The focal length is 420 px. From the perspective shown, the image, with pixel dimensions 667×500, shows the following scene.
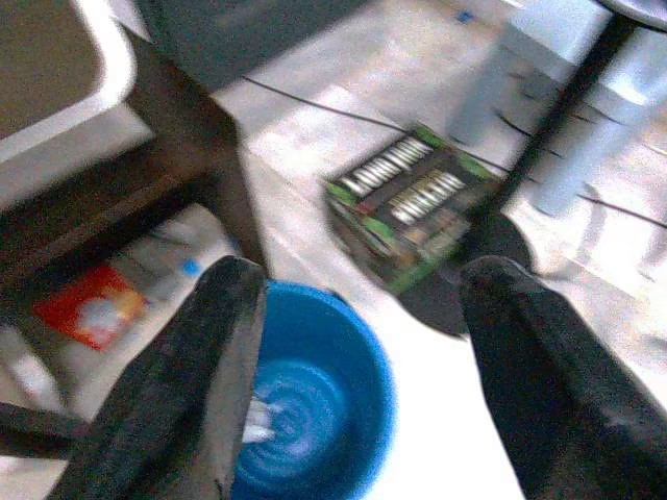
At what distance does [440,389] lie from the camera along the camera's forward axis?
2.265ft

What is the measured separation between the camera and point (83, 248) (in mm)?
337

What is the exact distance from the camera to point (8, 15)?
8.15 inches

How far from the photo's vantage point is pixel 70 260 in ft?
1.10

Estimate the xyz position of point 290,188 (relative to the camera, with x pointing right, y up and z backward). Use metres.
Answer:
(-0.092, 0.119, -0.862)

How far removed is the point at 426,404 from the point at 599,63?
52.7 cm

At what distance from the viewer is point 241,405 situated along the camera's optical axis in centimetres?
7.7

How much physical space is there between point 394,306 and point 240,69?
64.1cm

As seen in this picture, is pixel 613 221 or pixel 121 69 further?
pixel 613 221

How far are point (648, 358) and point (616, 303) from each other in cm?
10.1

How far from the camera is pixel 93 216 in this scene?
0.32 m

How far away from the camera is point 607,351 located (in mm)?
63

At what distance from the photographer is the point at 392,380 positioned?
0.46 metres

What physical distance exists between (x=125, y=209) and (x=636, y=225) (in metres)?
0.91

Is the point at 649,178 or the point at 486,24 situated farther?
the point at 486,24

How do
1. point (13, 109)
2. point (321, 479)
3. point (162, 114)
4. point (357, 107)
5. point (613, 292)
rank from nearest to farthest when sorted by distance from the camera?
point (13, 109) < point (162, 114) < point (321, 479) < point (613, 292) < point (357, 107)

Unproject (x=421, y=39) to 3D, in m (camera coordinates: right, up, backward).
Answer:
(0.219, 0.525, -1.061)

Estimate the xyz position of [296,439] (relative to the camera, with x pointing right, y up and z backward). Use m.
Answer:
(-0.060, -0.300, -0.651)

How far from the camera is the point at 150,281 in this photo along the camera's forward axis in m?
0.75

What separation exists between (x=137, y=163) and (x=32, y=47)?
13.7 cm

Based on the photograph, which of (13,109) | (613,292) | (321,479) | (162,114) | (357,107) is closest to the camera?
(13,109)

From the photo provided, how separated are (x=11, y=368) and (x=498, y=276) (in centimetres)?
65.4
